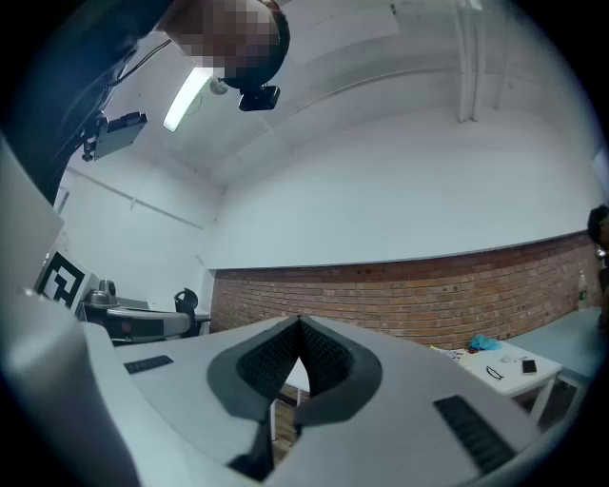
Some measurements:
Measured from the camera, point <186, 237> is 79.0in away.
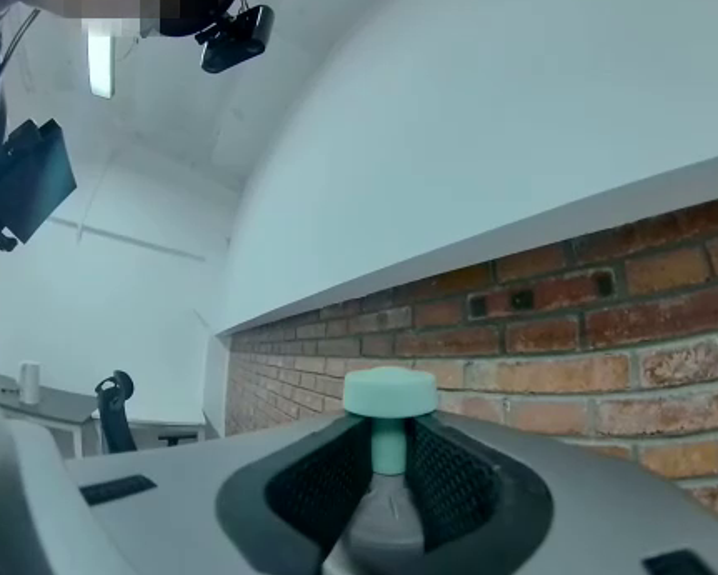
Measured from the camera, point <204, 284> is 88.8in away.
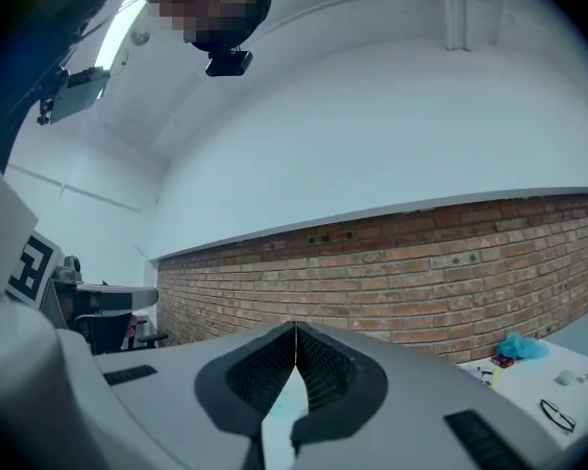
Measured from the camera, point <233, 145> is 47.7in away.
